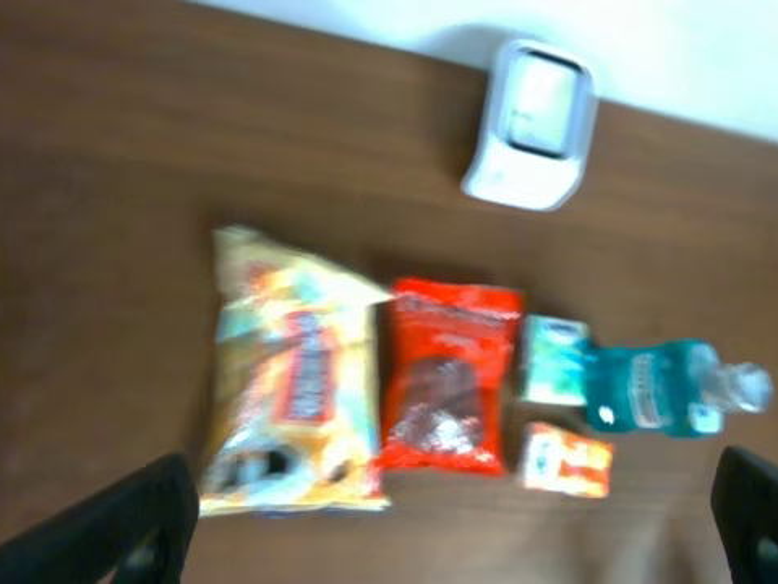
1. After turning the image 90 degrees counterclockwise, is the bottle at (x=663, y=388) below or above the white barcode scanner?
above
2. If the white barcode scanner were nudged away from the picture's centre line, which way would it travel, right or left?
right
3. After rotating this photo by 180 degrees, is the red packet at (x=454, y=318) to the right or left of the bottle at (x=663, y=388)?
right
